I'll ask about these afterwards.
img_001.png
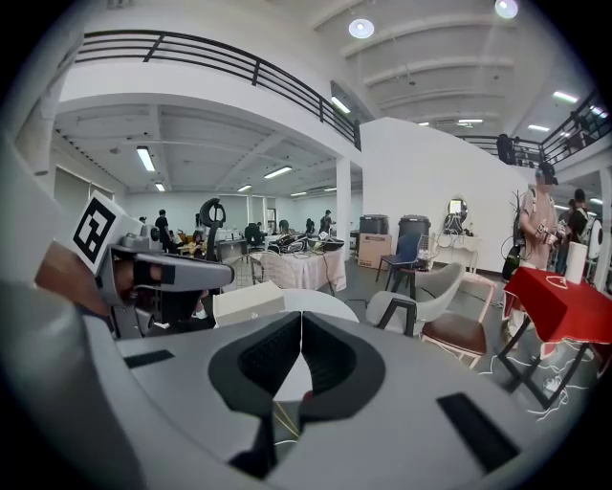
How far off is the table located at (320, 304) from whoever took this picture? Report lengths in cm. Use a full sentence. From the viewpoint of this photo, the table located at (320, 304) is 55 cm away.
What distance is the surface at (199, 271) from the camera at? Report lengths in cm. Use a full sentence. From the viewpoint of this photo, the surface at (199, 271) is 13 cm away.
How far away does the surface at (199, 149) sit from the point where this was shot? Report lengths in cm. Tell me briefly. The camera depth at the surface at (199, 149) is 239 cm.
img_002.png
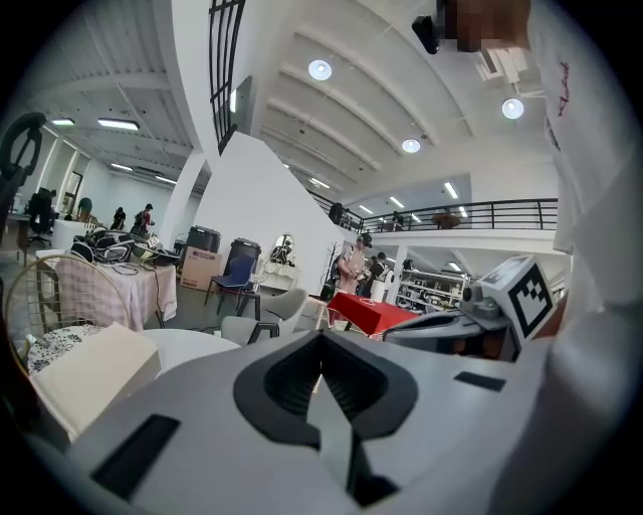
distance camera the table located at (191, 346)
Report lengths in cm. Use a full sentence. The distance from the camera to the table located at (191, 346) comes out to 32 cm.
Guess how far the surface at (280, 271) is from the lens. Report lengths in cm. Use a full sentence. From the viewpoint of this photo, the surface at (280, 271) is 335 cm away.
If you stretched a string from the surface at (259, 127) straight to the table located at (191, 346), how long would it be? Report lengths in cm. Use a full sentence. The real-world distance between the surface at (259, 127) and the table located at (191, 346) is approximately 750 cm.
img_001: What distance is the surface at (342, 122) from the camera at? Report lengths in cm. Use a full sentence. The distance between the lens and the surface at (342, 122) is 304 cm.
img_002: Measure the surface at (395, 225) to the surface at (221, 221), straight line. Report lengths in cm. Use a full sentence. As the crow flies, the surface at (395, 225) to the surface at (221, 221) is 577 cm.
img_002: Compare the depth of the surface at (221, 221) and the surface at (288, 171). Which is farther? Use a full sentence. Between the surface at (221, 221) and the surface at (288, 171), the more distant from the lens is the surface at (288, 171).
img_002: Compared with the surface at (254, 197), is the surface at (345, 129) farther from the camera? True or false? True
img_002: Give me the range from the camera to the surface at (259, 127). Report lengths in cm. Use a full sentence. The surface at (259, 127) lies at roughly 486 cm from the camera.
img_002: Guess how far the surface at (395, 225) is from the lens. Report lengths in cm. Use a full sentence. The distance from the camera to the surface at (395, 225) comes out to 557 cm.
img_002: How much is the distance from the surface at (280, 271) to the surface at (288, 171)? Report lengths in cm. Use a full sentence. The segment joining the surface at (280, 271) and the surface at (288, 171) has a length of 259 cm.
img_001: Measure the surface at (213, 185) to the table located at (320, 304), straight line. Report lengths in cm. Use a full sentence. The estimated distance from the table located at (320, 304) to the surface at (213, 185) is 583 cm.
